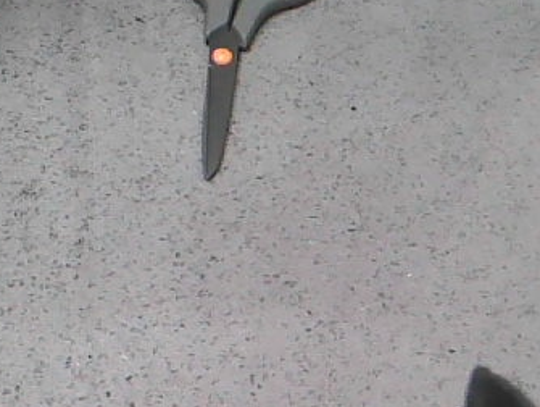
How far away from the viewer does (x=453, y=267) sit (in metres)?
0.355

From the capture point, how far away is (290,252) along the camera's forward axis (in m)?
0.347

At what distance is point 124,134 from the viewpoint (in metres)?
0.378

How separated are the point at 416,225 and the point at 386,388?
3.47 inches

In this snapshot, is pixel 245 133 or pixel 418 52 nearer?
pixel 245 133

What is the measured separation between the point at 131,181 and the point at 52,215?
0.129ft

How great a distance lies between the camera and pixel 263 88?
414 millimetres

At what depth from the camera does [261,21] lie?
447 mm

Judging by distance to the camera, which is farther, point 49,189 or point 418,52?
point 418,52

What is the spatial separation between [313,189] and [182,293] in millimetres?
86

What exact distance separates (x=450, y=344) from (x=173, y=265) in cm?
12.0

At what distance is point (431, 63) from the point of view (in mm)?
448

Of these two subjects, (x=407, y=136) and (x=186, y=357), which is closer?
(x=186, y=357)

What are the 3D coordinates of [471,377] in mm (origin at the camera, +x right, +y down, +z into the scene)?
(81, 69, 317)

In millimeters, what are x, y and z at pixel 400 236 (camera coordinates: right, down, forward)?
(60, 15, 363)

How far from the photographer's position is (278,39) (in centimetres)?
44.2

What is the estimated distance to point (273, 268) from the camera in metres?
0.340

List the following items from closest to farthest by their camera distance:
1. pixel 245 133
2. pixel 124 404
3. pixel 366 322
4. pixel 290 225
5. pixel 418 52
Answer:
pixel 124 404
pixel 366 322
pixel 290 225
pixel 245 133
pixel 418 52

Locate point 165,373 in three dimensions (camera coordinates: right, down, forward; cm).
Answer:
(-4.0, 6.5, 30.0)

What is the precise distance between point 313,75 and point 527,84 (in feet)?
0.397

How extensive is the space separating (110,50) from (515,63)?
0.740ft

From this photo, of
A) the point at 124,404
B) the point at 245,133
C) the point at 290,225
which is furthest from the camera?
the point at 245,133

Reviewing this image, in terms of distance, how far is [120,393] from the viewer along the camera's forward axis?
0.293m
